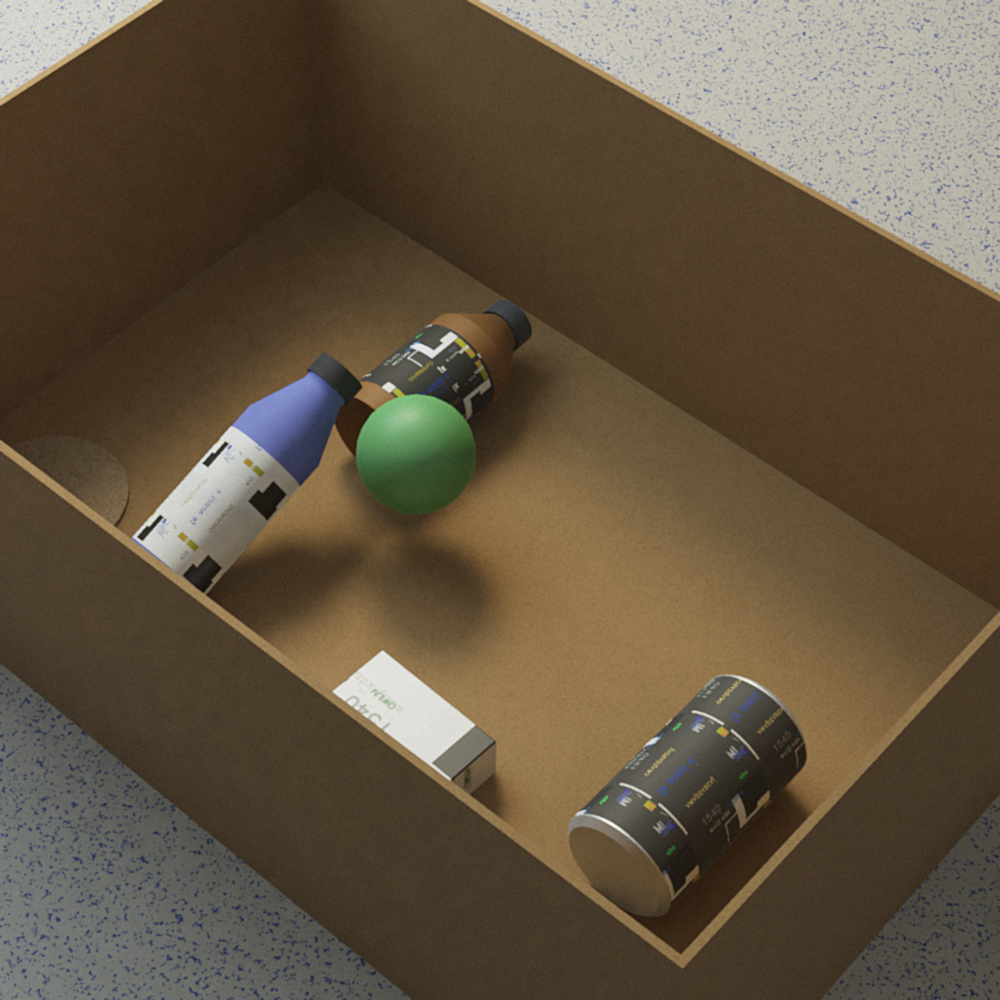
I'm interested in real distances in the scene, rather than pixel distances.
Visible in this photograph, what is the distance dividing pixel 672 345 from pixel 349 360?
0.664 ft

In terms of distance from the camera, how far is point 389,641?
4.237ft

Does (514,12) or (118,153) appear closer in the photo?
(118,153)

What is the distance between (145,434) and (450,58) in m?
0.287

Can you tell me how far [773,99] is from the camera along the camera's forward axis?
159.0 cm

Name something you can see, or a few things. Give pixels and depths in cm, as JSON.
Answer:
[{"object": "ball", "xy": [416, 454], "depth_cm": 126.1}, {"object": "bottle", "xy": [443, 366], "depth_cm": 134.6}]

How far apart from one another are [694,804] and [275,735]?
0.220 m

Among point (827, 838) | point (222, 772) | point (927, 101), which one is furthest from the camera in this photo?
point (927, 101)

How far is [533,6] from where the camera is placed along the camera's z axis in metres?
1.652

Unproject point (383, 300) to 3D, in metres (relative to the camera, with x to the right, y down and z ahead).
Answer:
(-0.073, -0.125, 1.460)

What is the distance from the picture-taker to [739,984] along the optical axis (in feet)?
3.311

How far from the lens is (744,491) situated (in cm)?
136.3

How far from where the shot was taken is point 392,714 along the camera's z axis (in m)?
1.225

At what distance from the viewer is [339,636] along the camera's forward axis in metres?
1.293

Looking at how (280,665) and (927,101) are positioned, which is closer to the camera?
(280,665)

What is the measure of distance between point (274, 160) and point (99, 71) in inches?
7.65

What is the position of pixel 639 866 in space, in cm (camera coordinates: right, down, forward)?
(6.8, 17.9, 113.8)

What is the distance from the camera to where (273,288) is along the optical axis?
1466mm
